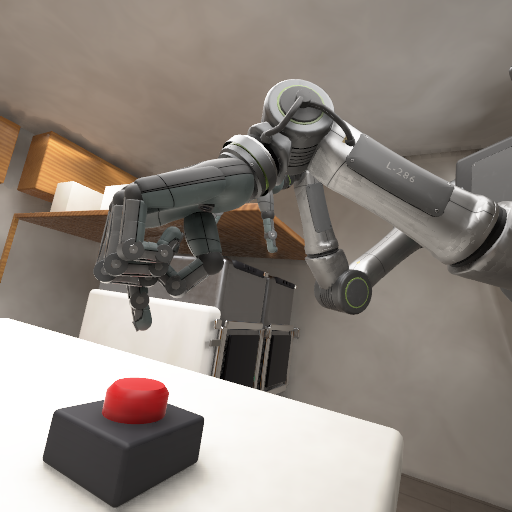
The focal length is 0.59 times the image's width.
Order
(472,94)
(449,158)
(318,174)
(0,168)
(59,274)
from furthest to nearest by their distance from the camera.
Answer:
(59,274) > (0,168) > (449,158) > (472,94) > (318,174)

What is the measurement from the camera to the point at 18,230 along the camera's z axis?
3515 millimetres

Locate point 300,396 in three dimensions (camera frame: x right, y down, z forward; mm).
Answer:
(415, 1311, 2883)

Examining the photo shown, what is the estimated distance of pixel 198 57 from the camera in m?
2.120

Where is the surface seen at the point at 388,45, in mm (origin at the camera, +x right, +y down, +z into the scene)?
(781, -1241, 1822)

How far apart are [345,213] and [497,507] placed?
96.89 inches

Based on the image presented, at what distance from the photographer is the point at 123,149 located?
3.659 meters

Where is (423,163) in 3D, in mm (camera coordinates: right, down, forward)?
(1540, -851, 2841)

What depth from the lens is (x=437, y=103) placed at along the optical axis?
221.6 centimetres

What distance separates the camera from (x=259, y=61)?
6.817 feet

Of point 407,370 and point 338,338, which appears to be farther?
point 338,338

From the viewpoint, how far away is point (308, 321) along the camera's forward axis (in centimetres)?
300.6

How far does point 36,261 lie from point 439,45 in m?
4.339

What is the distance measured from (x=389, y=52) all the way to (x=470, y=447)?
2.758 meters

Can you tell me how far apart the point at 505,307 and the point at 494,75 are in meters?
1.619

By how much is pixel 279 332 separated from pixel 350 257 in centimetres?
98.3

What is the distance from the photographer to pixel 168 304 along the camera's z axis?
77.95 inches

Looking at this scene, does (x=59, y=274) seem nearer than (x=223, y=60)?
No

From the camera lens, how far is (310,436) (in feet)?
1.251

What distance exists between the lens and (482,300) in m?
2.411

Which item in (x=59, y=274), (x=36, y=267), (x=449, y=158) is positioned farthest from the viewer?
(x=59, y=274)

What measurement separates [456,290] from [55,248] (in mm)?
4377

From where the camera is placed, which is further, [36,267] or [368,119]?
[36,267]
